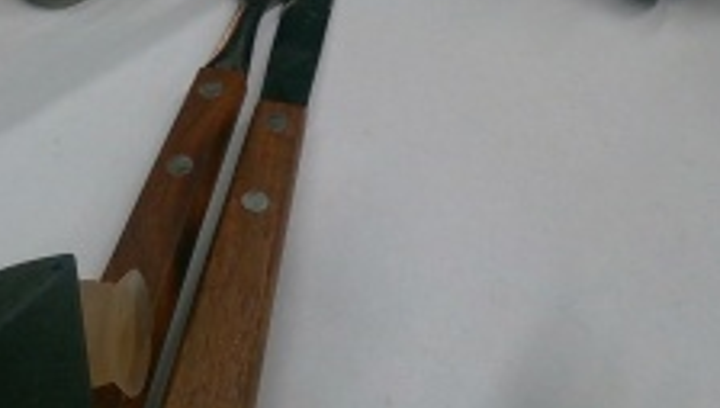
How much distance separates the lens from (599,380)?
0.497ft

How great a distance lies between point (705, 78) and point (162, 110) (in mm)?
176

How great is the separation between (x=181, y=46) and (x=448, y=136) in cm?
8.1

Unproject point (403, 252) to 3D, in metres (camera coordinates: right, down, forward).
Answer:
(0.010, 0.012, 0.166)

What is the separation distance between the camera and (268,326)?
13.7cm

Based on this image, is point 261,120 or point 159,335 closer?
point 159,335

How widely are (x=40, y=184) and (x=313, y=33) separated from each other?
3.55 inches

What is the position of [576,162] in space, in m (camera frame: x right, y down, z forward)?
(0.061, -0.012, 0.198)

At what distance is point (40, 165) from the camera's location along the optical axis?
0.167 m

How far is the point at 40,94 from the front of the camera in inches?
7.17

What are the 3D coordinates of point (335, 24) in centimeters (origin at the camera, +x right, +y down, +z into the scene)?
(-0.8, -5.6, 22.2)

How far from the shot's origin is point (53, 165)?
16.7 cm

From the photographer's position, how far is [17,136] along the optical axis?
0.563ft

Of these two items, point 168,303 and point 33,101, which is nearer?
point 168,303

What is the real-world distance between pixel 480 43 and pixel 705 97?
7.5 centimetres

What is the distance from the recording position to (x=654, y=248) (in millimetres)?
180

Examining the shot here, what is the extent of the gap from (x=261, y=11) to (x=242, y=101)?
45mm

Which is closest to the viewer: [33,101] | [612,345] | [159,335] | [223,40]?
[159,335]

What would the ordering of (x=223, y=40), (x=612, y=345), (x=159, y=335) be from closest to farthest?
(x=159, y=335)
(x=612, y=345)
(x=223, y=40)

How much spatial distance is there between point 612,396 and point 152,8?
167mm

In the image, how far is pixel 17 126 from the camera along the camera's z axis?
0.570 ft

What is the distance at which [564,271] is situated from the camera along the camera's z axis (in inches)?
6.71

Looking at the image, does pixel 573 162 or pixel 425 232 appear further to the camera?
pixel 573 162
